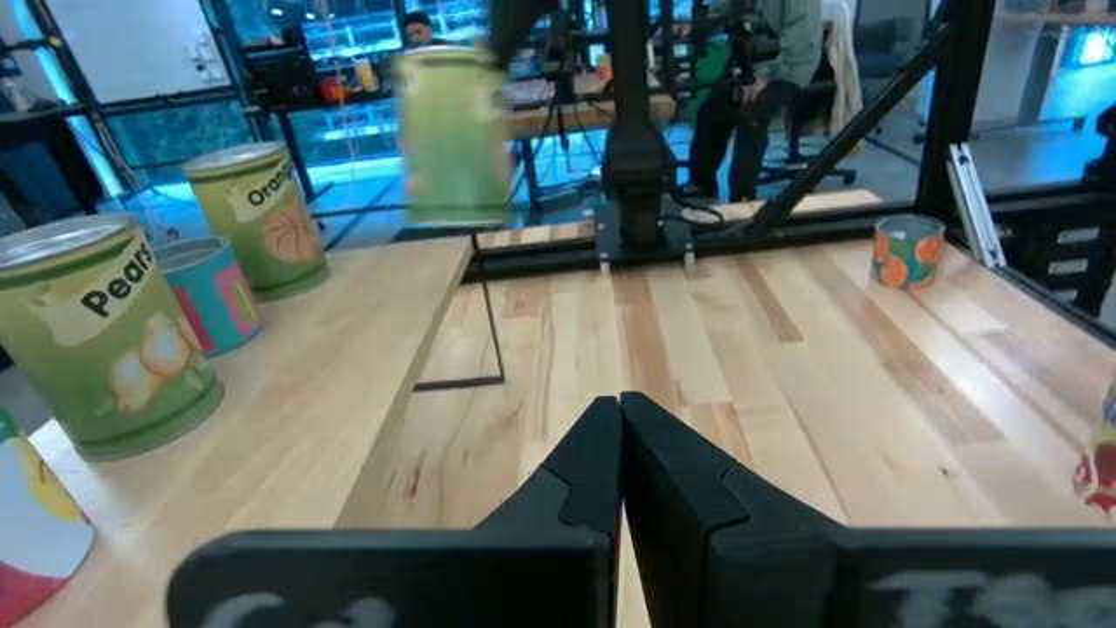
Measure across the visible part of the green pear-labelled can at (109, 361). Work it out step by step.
True span: about 10.9 cm
Endpoints: (40, 228), (152, 445)
Apparent span = sqrt((152 - 40)^2 + (445 - 228)^2) = 244 px
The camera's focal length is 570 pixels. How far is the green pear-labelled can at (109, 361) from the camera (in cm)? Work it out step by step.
Distance from the camera = focal length * true span / apparent span = 570 * 10.9 / 244 = 25.5 cm
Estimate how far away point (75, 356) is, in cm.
23.7
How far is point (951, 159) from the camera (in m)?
0.660
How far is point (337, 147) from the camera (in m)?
3.928
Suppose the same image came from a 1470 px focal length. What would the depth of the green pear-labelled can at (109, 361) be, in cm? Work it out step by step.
Distance from the camera = focal length * true span / apparent span = 1470 * 10.9 / 244 = 65.7 cm
